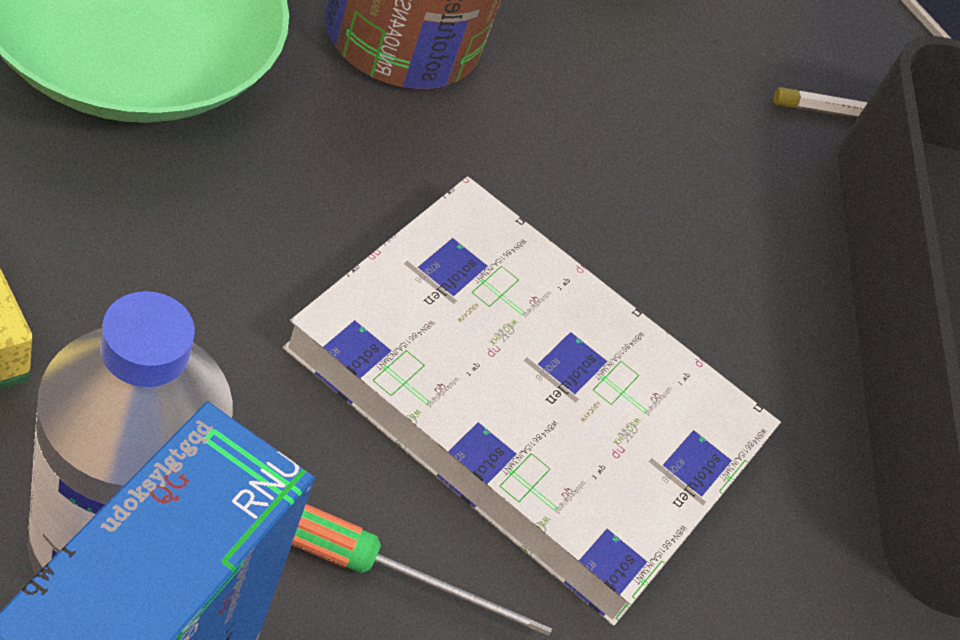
Query: Is it the case that the screwdriver near (x=363, y=553) lies farther from the camera than point (x=491, y=16)? Write 1 for yes and 0 for no.
Result: 0
Query: How far does the camera sit from point (x=317, y=328)?
Result: 69.6cm.
Query: Say the depth of the book near (x=533, y=393).
Result: 70.6cm.
Query: Is the camera closer to point (x=334, y=471) than to point (x=625, y=265)? Write 1 for yes and 0 for no.
Result: 1
